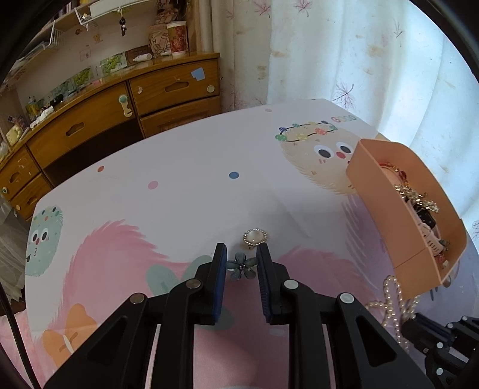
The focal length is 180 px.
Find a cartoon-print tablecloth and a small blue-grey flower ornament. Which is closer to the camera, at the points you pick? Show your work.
Cartoon-print tablecloth: pixel (186, 168), depth ≈ 20.6 cm
Small blue-grey flower ornament: pixel (241, 266), depth ≈ 13.4 cm
Comparison: 13.4 < 20.6
Answer: small blue-grey flower ornament
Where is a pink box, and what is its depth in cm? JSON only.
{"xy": [389, 227], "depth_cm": 13.3}
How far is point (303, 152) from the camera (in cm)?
22.3
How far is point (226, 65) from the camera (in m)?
0.55
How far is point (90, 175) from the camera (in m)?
0.21
